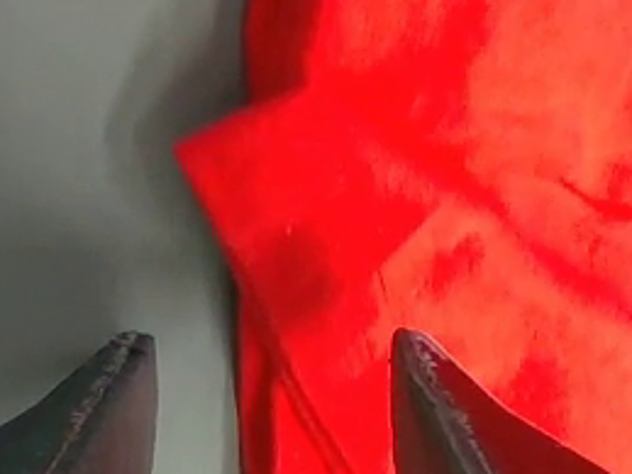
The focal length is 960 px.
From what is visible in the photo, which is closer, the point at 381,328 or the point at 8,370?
the point at 8,370

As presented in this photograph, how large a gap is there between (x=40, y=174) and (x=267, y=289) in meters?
0.039

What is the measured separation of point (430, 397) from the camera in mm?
116

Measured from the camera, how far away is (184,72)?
0.488 feet

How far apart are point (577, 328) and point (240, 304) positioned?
6.9 cm

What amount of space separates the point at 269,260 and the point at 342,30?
36 mm

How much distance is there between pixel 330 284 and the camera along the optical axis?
15.2cm

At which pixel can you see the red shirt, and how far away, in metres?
(569,86), 0.180 metres

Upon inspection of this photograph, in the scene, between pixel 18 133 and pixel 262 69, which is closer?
pixel 18 133

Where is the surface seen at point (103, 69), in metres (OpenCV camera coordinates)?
(-0.031, -0.025, 0.138)

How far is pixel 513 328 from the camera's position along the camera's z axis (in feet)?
0.586

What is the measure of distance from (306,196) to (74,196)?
35 mm

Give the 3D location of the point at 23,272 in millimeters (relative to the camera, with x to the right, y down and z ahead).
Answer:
(-42, 5, 134)

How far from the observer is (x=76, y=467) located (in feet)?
0.304

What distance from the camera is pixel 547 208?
190mm

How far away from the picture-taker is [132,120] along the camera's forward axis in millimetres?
143

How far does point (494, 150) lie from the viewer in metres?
0.173
